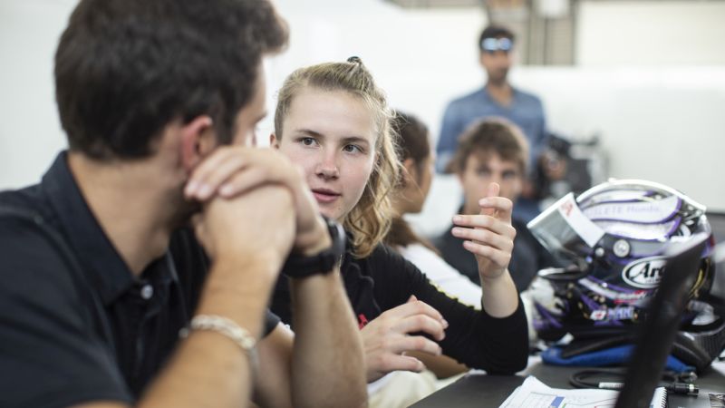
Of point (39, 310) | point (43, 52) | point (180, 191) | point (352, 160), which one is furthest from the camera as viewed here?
point (43, 52)

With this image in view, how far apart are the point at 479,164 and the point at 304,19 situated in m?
2.64

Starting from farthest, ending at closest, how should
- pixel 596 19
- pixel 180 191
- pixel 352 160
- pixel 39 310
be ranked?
pixel 596 19
pixel 352 160
pixel 180 191
pixel 39 310

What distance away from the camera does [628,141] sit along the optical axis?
25.8ft

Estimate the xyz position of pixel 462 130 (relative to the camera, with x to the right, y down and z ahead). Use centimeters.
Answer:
(55, -41, 453)

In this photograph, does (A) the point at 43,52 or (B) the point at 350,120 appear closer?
(B) the point at 350,120

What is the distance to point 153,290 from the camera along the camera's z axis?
107cm

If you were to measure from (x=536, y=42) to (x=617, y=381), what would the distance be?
25.0 feet

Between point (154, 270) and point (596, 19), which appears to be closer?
point (154, 270)

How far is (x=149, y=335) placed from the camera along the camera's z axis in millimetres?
1085

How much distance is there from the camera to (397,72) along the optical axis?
717 centimetres

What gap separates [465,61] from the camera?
329 inches

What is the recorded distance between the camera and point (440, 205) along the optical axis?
493 centimetres

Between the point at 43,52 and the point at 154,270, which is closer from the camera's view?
the point at 154,270

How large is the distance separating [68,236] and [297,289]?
317 mm

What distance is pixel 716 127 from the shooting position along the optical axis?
24.1 ft

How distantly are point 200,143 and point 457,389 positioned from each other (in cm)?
80

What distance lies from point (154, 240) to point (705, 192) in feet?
22.8

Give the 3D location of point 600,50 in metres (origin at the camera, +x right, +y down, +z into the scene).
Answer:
(2.55, -1.64, 8.75)

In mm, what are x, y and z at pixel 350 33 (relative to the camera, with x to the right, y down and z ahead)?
(-87, -1221, 5840)

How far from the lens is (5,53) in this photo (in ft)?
10.4

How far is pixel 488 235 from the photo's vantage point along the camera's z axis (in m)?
1.53

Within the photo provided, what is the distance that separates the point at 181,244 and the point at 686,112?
23.3 feet
